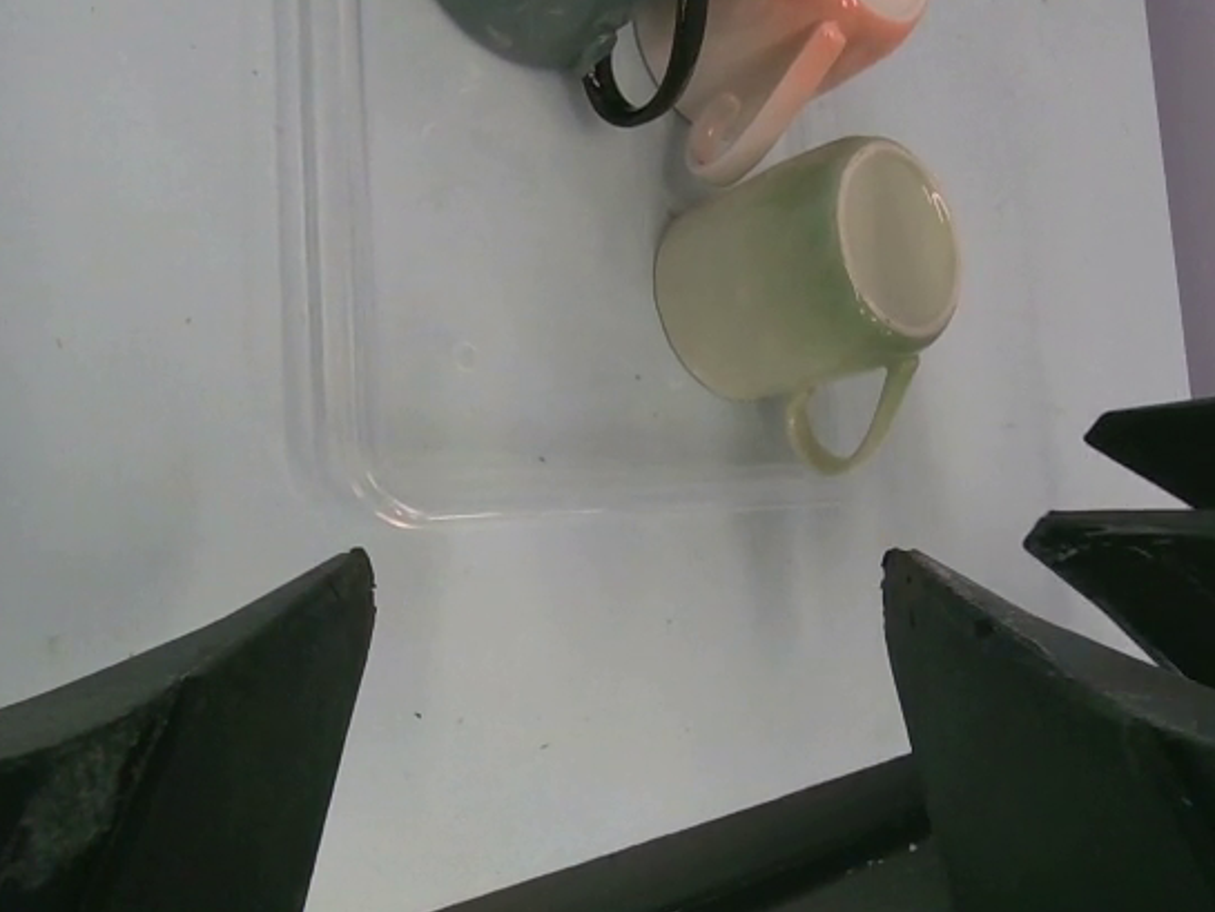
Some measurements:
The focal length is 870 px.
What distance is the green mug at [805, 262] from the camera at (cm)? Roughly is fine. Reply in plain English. Measured from the camera, the green mug at [805, 262] is 30 centimetres away.
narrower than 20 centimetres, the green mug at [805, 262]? yes
